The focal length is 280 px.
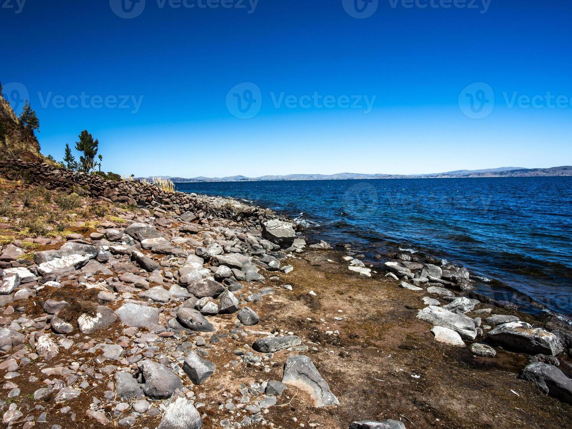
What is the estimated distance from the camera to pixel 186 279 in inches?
311

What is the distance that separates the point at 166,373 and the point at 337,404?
2818mm

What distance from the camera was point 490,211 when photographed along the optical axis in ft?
112

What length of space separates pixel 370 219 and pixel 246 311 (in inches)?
930

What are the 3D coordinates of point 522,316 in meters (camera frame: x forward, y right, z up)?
(9.27, 7.48, -3.26)

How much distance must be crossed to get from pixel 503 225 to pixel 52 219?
30.7 m

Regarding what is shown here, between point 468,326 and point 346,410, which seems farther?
point 468,326

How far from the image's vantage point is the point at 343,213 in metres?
32.8

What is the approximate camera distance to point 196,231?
1379 centimetres

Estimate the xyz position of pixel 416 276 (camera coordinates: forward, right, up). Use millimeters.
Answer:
(12193, 5510, -2667)

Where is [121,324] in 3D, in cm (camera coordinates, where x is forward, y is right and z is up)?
(558, -339, -226)

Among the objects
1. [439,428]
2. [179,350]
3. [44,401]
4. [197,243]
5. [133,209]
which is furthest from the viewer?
[133,209]

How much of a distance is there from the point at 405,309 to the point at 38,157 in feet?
87.9

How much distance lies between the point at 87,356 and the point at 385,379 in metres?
5.40

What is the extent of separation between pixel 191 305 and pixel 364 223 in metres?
21.5

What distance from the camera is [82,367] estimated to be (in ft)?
14.0

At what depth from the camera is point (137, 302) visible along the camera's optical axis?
624 centimetres

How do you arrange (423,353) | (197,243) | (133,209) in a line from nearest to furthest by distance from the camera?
(423,353)
(197,243)
(133,209)

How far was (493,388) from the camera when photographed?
5649mm

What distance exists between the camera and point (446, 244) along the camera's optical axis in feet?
60.5

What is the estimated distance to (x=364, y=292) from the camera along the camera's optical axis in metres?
10.3

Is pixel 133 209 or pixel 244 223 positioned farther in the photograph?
pixel 244 223

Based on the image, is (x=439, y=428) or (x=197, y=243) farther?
(x=197, y=243)
